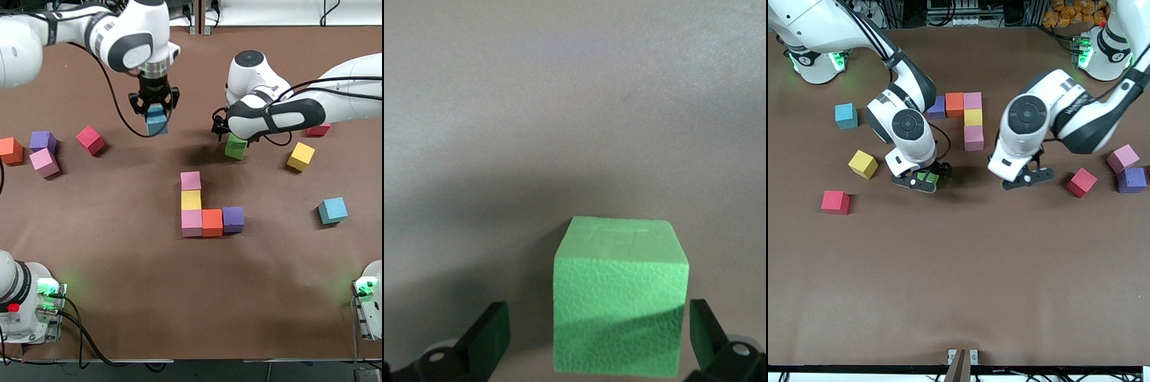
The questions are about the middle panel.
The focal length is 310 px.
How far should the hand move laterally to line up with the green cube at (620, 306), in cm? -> Approximately 1.1 cm to the right.
